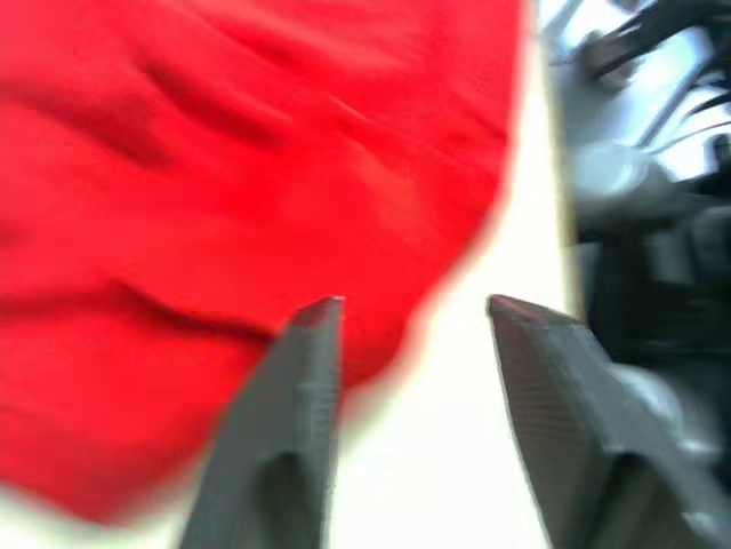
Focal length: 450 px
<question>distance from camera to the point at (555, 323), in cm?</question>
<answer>Around 7.5 centimetres.</answer>
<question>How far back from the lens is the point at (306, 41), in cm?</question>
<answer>Approximately 21.0 centimetres.</answer>
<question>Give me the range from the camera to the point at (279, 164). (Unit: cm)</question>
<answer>It's roughly 16.2 centimetres from the lens.</answer>
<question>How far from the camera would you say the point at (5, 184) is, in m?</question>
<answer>Close to 0.147 metres.</answer>
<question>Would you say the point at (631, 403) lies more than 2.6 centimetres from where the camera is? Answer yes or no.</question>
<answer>Yes.</answer>
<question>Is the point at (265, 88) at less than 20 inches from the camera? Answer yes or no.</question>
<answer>Yes.</answer>
